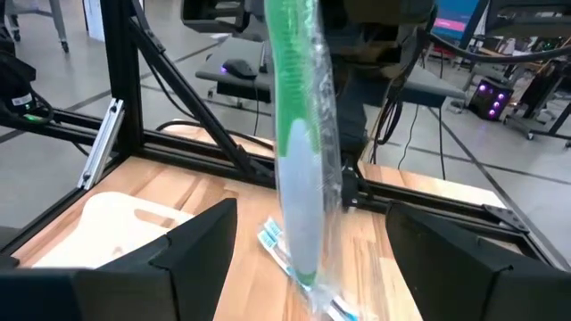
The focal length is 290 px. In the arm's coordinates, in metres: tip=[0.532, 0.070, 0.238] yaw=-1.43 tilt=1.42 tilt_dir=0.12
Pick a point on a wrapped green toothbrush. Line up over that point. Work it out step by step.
Wrapped green toothbrush: pixel (299, 152)
Going straight down, the gripper lands at: (313, 210)
Error right in the picture ≈ -0.011 m
Error up in the picture ≈ -0.008 m (measured in the arm's xy plane; from this camera angle, the point appears above the landing spot)
Picture right, in the arm's axes = (cos(yaw), sin(yaw)) = (cos(-1.43), sin(-1.43)) = (0.140, -0.990)
Picture up, in the arm's axes = (-sin(yaw), cos(yaw)) = (0.990, 0.140)
Move = error right * picture right + error up * picture up = -0.011 * (0.140, -0.990) + (-0.008) * (0.990, 0.140) = (-0.009, 0.010) m
Target = tip + move = (0.532, 0.070) + (-0.009, 0.010) = (0.523, 0.080) m
Length of the move = sqrt((-0.009)^2 + 0.010^2) = 0.013 m
Lined up before the move (within 0.02 m)? 0.013 < 0.02, so yes
